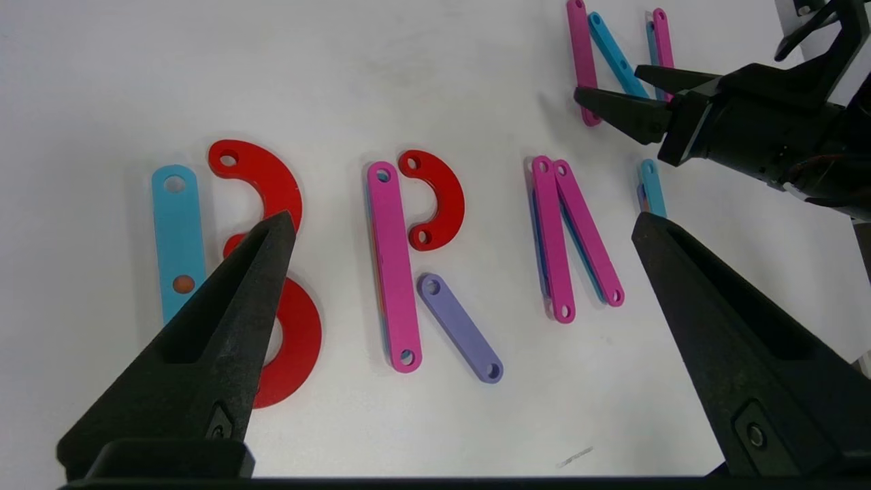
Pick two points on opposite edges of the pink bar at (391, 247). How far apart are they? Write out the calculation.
Real span ≈ 13.0 cm
Edges: (381, 162), (407, 372)
Apparent span = √((407 − 381)² + (372 − 162)²) = 212 px
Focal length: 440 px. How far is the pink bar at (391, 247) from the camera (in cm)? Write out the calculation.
Depth = focal length × real span / apparent span = 440 × 13.0 / 212 = 27.0 cm
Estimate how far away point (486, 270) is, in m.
0.316
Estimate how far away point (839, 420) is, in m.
0.064
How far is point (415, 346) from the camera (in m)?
0.267
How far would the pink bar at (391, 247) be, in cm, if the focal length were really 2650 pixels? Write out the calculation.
Depth = focal length × real span / apparent span = 2650 × 13.0 / 212 = 162.5 cm
